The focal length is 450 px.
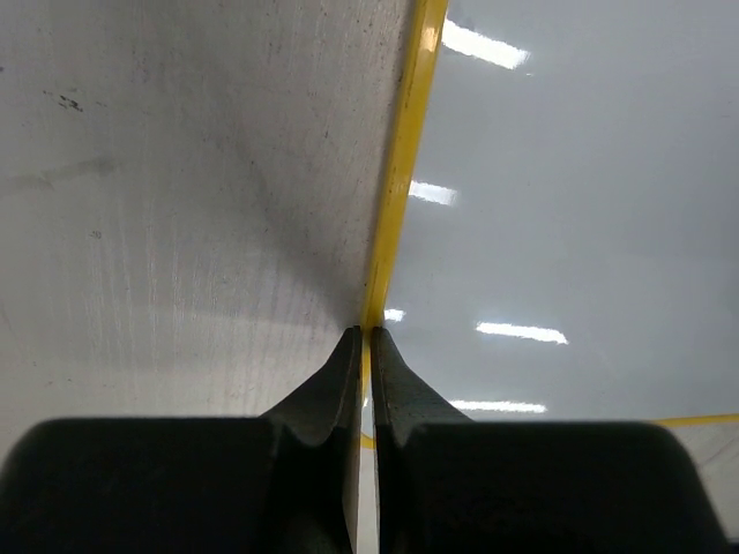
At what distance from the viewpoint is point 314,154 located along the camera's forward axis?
113 mm

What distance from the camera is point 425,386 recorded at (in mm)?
96

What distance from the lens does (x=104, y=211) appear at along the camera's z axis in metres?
0.12

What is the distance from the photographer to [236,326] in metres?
0.15

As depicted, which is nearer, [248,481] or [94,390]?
[248,481]

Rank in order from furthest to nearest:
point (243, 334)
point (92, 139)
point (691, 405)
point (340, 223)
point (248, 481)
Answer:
1. point (691, 405)
2. point (243, 334)
3. point (340, 223)
4. point (92, 139)
5. point (248, 481)

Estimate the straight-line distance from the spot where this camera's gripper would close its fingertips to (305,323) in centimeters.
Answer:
1.6

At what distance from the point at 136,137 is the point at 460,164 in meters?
0.08

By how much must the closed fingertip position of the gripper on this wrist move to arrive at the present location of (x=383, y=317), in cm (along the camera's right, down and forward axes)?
(1.1, -0.8, 0.2)

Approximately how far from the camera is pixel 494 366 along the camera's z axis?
0.18 meters

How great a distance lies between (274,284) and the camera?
0.14 m

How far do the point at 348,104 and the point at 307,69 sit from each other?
12 millimetres

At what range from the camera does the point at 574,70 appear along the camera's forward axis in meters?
0.11

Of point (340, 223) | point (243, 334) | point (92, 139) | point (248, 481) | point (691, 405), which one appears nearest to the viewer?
point (248, 481)

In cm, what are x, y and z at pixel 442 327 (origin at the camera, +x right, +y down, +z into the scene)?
(3.1, 1.3, 15.8)

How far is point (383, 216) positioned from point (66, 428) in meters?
0.10

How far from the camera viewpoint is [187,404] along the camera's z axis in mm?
168

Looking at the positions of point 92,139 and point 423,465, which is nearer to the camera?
point 423,465

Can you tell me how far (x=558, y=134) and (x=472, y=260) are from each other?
4.3 centimetres

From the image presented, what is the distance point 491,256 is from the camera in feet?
0.46

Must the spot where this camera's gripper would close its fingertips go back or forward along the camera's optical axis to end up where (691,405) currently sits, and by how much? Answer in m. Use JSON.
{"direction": "forward", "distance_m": 0.068}

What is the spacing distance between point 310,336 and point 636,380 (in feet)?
0.49

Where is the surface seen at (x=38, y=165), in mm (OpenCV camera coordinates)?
(-73, -29, 106)

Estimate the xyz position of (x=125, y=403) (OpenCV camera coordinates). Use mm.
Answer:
(-81, 40, 162)

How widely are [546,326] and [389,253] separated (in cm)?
7.1

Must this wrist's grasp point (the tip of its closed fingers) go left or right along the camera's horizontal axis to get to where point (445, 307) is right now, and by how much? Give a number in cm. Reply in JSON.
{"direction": "right", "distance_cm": 3.2}

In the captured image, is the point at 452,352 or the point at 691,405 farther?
the point at 691,405
